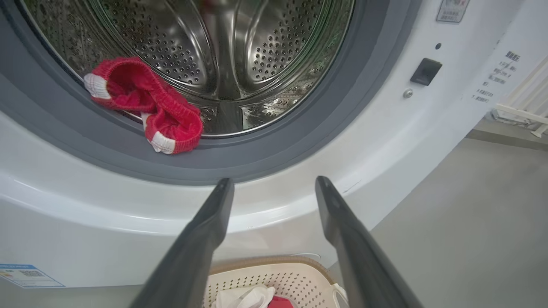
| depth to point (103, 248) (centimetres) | 28.0 |
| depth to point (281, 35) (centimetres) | 40.3 |
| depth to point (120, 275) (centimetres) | 34.9 |
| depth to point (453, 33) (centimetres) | 16.7 |
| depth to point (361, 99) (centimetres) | 19.5 |
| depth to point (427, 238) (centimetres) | 62.7 |
